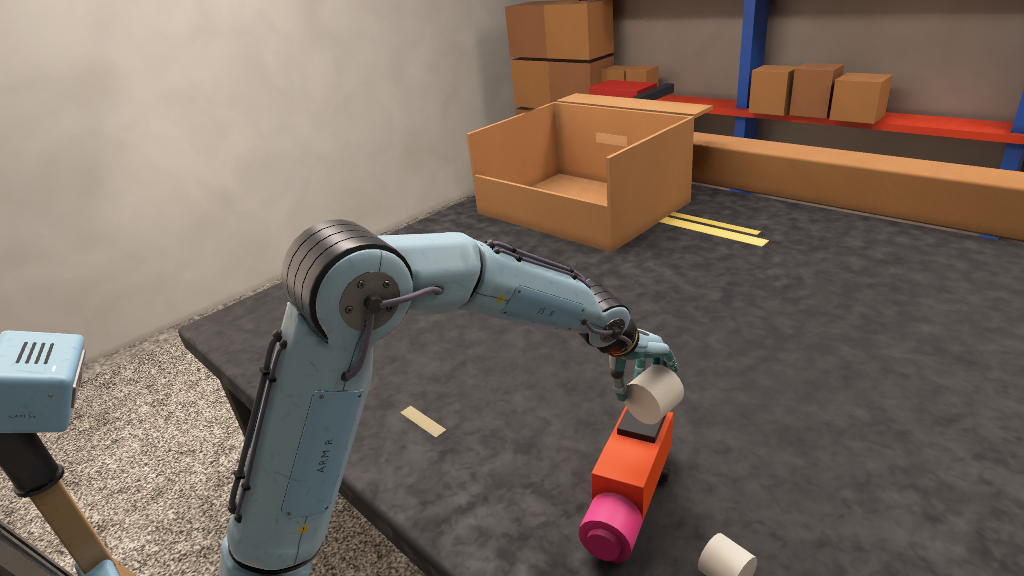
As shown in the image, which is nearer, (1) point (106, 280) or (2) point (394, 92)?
(1) point (106, 280)

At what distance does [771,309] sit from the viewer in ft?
5.217

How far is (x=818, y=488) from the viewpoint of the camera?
3.552ft

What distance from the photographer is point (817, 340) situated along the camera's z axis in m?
1.455

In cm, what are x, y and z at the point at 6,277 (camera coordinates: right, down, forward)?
(-240.2, -5.0, 285.4)

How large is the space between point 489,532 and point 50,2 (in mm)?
3111

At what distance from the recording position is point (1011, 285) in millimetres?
1568

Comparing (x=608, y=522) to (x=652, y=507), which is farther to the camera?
(x=652, y=507)

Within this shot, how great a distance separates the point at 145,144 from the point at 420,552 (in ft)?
9.668

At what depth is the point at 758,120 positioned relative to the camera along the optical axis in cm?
354.6

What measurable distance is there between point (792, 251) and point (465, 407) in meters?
1.146

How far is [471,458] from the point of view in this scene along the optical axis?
1238mm

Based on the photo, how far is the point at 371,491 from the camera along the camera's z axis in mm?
1189

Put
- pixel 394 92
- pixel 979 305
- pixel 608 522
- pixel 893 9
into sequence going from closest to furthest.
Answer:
pixel 608 522 < pixel 979 305 < pixel 893 9 < pixel 394 92

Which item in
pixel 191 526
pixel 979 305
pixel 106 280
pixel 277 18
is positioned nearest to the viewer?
pixel 979 305

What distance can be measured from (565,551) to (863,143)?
306.9 cm

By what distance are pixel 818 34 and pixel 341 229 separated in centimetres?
336.4

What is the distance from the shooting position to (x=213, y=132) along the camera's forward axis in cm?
333.0

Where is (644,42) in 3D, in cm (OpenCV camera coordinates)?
(84.9, -157.2, 384.7)

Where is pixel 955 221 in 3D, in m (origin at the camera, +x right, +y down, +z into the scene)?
(1.363, -0.204, 1.845)

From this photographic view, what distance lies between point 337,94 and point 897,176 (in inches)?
122.63

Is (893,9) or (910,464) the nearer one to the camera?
(910,464)

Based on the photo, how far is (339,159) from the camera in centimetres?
392.5
